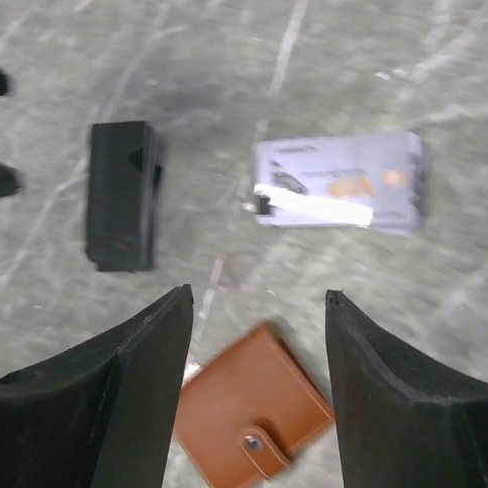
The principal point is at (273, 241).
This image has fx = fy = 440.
- Assuming camera axes x right, y down, z forward, what's the position vector of the silver credit card with respect to the gripper fingertips, in m?
= [0.046, -0.055, 0.122]
